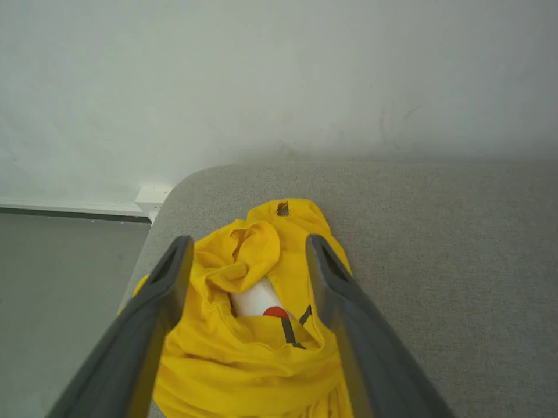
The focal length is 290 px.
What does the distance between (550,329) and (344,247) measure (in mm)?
182

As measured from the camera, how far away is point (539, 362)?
0.232 meters

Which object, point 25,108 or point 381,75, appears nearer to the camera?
point 381,75

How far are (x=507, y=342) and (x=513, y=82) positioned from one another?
11.55 inches

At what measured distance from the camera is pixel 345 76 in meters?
0.379

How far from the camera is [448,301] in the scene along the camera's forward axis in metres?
0.269

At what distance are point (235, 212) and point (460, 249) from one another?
253 millimetres

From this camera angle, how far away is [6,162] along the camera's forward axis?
0.739 meters

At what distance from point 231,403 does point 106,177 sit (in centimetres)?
67.3

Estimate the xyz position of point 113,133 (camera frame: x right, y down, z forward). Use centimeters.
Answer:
(-33.6, -15.2, 55.4)

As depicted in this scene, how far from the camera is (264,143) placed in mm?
506

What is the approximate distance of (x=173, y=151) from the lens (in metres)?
0.568

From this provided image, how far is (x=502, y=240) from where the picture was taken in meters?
0.307

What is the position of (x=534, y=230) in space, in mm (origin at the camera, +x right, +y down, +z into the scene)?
(269, 22, 312)

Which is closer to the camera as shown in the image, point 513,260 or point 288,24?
point 513,260

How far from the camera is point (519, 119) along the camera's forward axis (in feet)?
1.245

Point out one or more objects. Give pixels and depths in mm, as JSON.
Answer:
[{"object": "bunched cloth", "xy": [250, 360], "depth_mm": 198}]

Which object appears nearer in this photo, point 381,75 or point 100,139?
point 381,75
